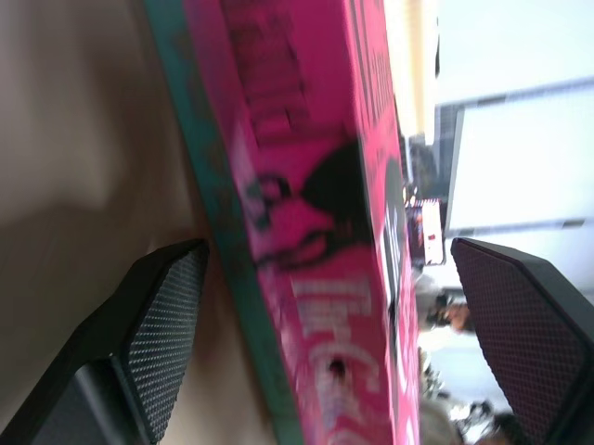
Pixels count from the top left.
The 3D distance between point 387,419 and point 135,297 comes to 8.8 cm.
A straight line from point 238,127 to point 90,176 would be 3.6 cm long.
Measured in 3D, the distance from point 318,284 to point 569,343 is 5.3 cm.
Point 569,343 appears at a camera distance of 5.9 cm.
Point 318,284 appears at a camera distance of 9.5 cm.
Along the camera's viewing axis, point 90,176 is 8.3 cm out.
